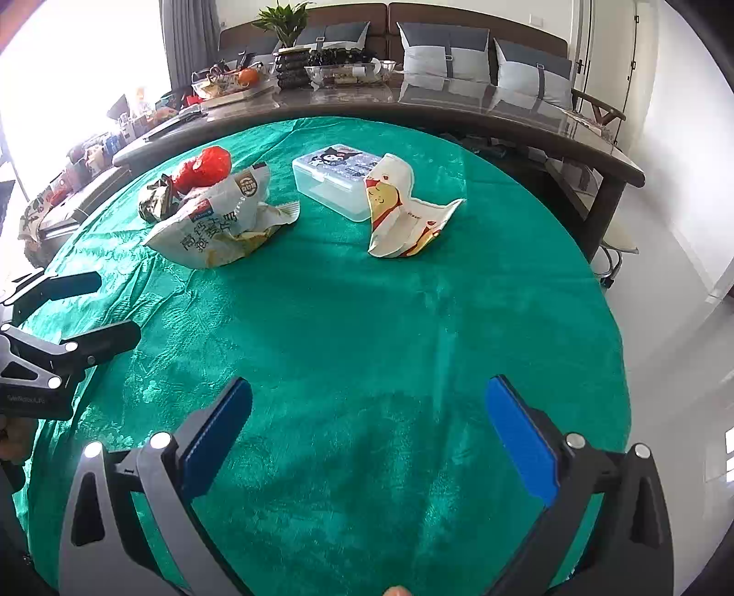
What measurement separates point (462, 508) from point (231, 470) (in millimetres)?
101

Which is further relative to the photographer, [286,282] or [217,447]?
[286,282]

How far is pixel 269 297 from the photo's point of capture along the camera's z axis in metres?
0.163

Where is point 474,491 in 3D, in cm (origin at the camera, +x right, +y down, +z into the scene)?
(4.6, 7.9, 9.5)

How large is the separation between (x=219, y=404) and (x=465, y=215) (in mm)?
215

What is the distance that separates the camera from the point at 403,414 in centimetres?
11.9

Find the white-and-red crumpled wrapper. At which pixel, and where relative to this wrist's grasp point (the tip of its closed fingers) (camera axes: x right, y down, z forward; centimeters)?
(404,211), offset (2.6, -10.2, 6.2)

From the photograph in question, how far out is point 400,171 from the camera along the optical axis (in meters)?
0.196

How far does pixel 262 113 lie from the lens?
15.94 inches

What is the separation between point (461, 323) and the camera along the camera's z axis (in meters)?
0.149

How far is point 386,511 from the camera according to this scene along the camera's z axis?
0.302 ft

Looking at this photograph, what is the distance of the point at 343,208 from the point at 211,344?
5.38 inches

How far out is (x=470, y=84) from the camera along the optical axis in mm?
700

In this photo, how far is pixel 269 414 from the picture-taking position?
4.67 inches

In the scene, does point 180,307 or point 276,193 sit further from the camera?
point 276,193

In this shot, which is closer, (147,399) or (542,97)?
(147,399)

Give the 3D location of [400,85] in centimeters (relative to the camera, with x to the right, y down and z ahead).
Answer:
(8.7, -55.6, 55.3)

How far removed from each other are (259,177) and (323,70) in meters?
0.587

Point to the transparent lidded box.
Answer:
(335,181)
